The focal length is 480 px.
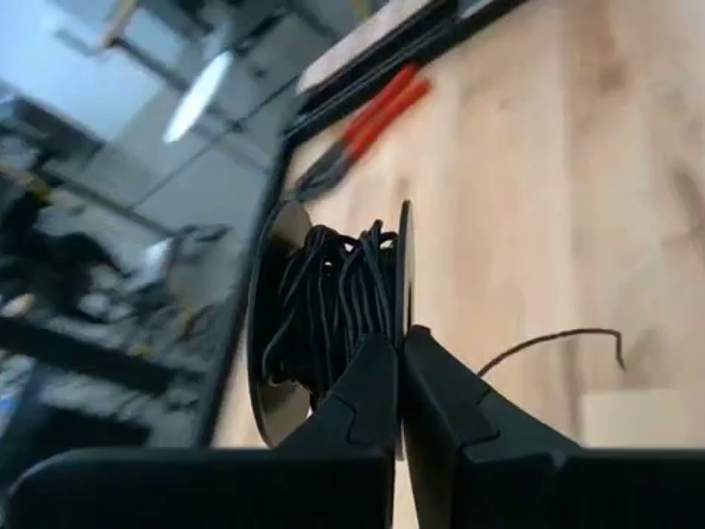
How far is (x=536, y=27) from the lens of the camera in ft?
1.35

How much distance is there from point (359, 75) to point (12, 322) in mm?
1508

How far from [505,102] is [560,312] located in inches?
8.00

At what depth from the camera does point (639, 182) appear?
278 mm

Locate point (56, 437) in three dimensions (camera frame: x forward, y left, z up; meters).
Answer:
(2.033, 1.270, -0.741)

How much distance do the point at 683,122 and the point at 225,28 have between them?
135.20 inches

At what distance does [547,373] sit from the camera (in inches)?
10.50

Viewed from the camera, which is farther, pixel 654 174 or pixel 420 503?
pixel 654 174

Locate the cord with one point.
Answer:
[326,300]

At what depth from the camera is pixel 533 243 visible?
12.34 inches

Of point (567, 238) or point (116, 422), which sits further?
point (116, 422)

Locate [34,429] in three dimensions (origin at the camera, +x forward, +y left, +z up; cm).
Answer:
(198.8, 133.4, -69.3)

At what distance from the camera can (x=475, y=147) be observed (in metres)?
0.40

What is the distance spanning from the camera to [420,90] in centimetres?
48.9

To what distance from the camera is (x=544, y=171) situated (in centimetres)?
33.4

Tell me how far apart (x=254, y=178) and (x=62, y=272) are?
1.17 meters

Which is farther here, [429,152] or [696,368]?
[429,152]

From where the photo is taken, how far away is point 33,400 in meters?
2.10
